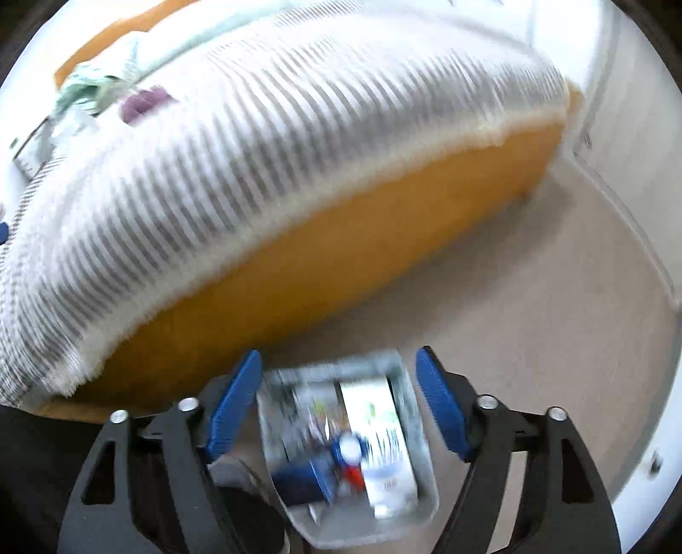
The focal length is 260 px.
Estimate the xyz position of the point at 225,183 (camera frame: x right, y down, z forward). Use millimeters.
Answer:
(-89, -77, 182)

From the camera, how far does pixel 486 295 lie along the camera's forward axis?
20.64 inches

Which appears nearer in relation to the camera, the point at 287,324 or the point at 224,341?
the point at 224,341

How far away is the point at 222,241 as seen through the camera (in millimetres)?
212

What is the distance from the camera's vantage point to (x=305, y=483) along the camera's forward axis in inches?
9.43

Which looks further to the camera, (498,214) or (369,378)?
(498,214)

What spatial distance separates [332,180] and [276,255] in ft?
0.327

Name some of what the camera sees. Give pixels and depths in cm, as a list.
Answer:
- trash bin (409, 392): 29.9 cm
- floor (533, 307): 49.3 cm
- blue cap (349, 447): 31.7 cm
- bed (298, 128): 17.9 cm
- white carton (375, 422): 33.1 cm

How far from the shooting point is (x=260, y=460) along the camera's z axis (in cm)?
42.2

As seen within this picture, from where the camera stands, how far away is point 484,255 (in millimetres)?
569

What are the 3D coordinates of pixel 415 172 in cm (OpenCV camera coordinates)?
(8.8, -12.7, 27.4)

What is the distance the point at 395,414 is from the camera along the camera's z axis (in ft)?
1.096

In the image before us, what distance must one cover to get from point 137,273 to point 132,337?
0.336 feet

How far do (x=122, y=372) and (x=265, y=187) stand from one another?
0.332 meters

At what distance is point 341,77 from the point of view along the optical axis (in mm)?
177

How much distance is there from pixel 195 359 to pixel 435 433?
44.6 centimetres

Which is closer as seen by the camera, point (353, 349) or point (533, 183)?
point (353, 349)

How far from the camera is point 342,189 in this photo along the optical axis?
240 mm
